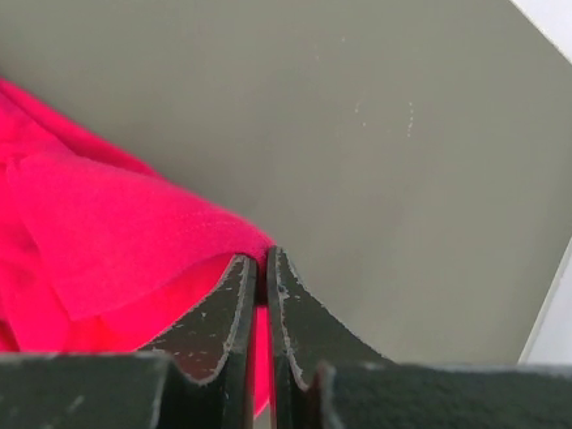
What's the z-distance of point [65, 33] from the camera? A rough figure will do.
About 32 cm from the camera.
What's the length of the vector from point [566, 223] to point [304, 26]? A rough figure will do.
Just about 31 cm.
How far into the scene is point [260, 39], counting from the camera? A rough figure will do.
It's roughly 37 cm from the lens.
Is the camera more than 90 cm away from point [566, 223]? (yes/no)
No.
Along the viewing direction, how far away is point [526, 197]? A rough figure will do.
That's 46 cm.
How far is point [526, 197] located from point [260, 39]? A rough figure will do.
My estimate is 28 cm.
